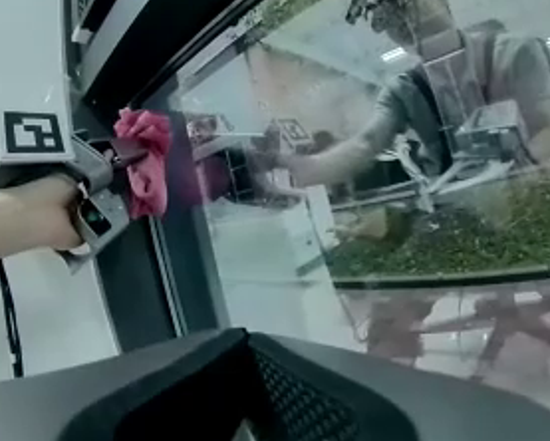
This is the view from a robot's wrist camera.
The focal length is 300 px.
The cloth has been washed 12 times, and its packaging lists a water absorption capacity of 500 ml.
### Compute the depth of pixel (191, 291) in camera coordinates. [cm] Format: JSON
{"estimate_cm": 50.5}

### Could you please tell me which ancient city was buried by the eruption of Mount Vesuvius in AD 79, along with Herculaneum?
Pompeii.

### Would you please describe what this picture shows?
A hand-held device is holding a crumpled pink cloth near the edge of a window, whose glass shows a reflection of a person and a patch of greenery.

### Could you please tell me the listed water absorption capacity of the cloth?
500 ml.

### Estimate the camera's range to pixel (34, 149). [cm] Format: JSON
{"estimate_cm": 19.7}

### Taking 60 cm as the threshold, is pixel (114, 215) beyond it from the camera? Format: JSON
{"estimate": false}

### If I drew a straight line from pixel (16, 68) to the cloth at (147, 191), how long would it be? [cm] Format: JSON
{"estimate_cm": 34.0}

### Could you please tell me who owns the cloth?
I'm sorry, but I can't tell who owns the cloth from a photo.

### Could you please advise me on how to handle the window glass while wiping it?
Please wipe it with gentle, even pressure and avoid knocking any hard parts against it.

